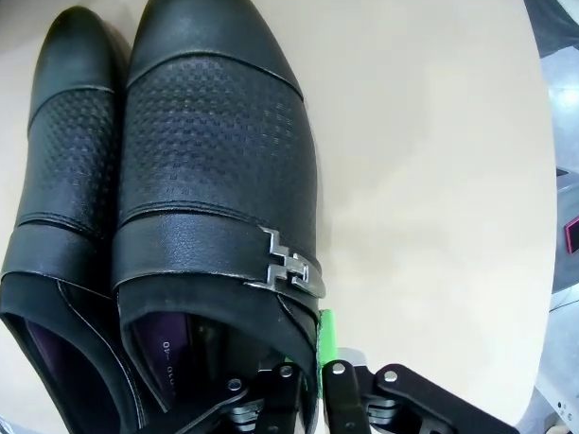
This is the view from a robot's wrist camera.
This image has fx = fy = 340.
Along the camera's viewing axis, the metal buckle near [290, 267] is 11.4 centimeters out.
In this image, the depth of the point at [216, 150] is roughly 12.5 centimeters.
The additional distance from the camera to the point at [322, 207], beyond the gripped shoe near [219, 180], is 6.9 centimeters.
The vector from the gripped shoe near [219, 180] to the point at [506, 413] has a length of 28.1 centimeters.
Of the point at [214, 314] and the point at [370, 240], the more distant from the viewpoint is the point at [370, 240].
